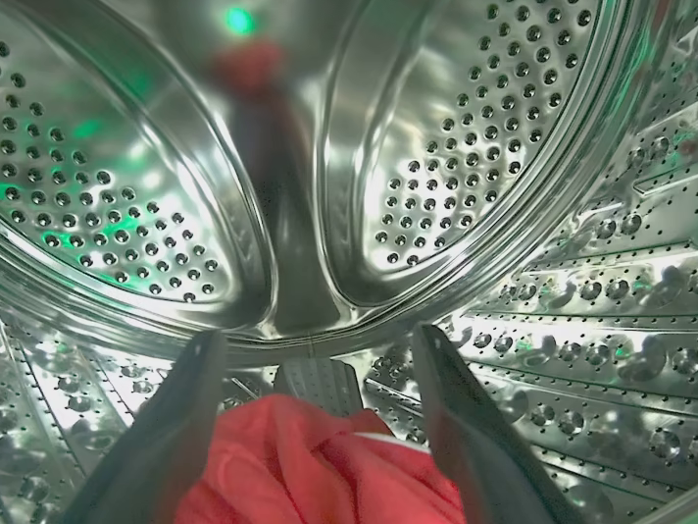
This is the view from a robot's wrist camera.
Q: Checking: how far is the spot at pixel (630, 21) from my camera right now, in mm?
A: 303 mm
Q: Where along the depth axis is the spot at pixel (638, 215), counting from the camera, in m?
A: 0.304 m
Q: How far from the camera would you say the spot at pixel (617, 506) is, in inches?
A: 8.8 in
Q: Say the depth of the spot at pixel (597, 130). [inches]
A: 13.2 in
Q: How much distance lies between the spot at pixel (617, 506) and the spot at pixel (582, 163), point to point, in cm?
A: 22.2 cm
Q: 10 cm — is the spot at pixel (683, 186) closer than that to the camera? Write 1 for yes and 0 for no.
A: 0
